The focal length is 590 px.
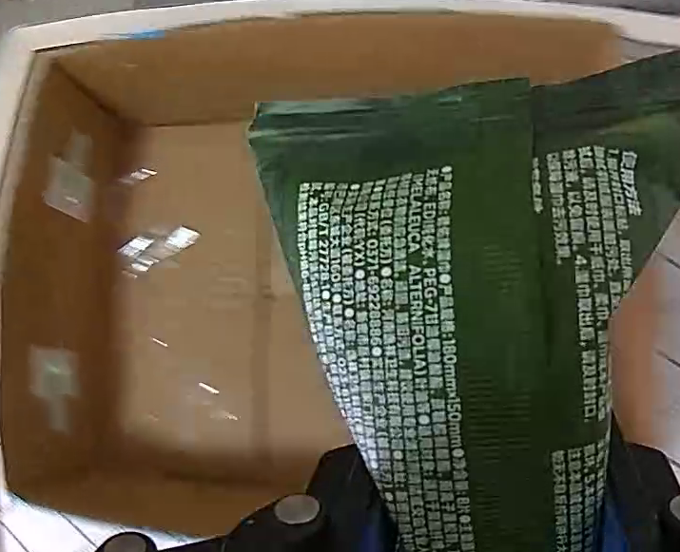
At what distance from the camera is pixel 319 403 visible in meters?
0.36

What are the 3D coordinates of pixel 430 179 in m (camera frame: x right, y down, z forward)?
(0.014, -0.015, 0.087)

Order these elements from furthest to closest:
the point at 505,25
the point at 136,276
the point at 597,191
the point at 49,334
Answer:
the point at 136,276, the point at 49,334, the point at 505,25, the point at 597,191

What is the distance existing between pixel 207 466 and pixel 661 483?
1.097ft

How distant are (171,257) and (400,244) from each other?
1.098ft

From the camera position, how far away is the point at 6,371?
0.30 metres

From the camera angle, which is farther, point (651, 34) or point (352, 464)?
point (651, 34)

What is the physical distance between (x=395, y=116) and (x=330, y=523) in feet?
0.21

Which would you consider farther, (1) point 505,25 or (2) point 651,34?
(2) point 651,34

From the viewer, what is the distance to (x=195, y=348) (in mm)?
383

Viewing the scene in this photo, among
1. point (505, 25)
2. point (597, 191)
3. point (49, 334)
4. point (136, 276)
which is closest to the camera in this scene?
point (597, 191)

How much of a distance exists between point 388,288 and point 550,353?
0.03 m

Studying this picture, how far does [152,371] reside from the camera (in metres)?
0.39

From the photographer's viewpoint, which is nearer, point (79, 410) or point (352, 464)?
point (352, 464)

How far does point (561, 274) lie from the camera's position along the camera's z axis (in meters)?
0.08

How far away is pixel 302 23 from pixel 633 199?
0.843ft

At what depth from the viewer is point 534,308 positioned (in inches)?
3.18

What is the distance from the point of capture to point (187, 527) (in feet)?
0.83

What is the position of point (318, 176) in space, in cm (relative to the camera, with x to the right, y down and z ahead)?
(-0.4, -1.6, 9.3)

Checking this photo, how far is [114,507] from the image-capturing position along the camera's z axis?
279 millimetres

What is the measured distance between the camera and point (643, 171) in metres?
0.08

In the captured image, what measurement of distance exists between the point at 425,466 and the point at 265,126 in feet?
0.20

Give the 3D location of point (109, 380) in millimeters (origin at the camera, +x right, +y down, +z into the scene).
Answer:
(-167, 73, 389)
